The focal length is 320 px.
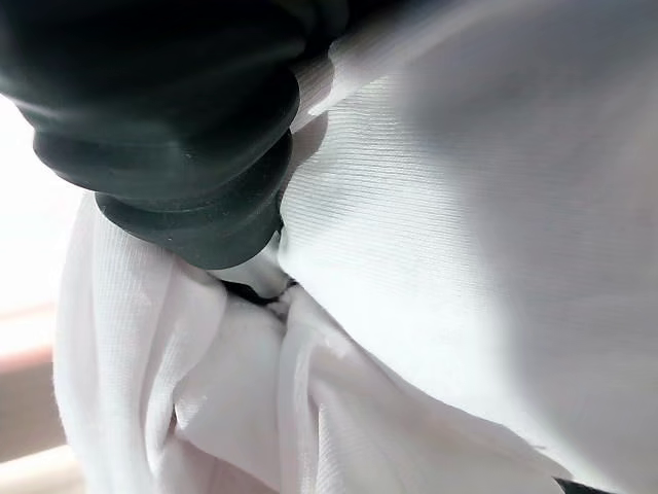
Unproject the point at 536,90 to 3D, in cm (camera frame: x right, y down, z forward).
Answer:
(4.4, -3.4, 6.6)

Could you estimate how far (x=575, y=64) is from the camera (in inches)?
2.53

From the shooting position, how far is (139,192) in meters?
0.064

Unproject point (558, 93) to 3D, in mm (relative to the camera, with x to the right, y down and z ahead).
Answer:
(49, -34, 66)

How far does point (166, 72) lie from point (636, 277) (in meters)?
0.101

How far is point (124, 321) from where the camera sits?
0.247ft

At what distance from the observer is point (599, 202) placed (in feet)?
0.230

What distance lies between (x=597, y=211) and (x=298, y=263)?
68 mm

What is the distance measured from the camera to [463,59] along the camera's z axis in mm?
62

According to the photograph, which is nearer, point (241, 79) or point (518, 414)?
point (241, 79)

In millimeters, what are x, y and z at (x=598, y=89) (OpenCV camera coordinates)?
(57, -35, 66)

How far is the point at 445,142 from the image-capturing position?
0.062 m

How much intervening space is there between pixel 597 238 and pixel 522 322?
0.079 feet

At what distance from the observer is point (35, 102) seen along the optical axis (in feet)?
0.161

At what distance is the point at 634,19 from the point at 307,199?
2.81 inches

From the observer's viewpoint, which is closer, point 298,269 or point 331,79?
point 331,79

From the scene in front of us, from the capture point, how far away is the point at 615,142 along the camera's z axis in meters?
0.068

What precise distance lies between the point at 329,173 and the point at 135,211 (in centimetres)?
4.0

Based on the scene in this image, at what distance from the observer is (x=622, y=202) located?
0.070 m
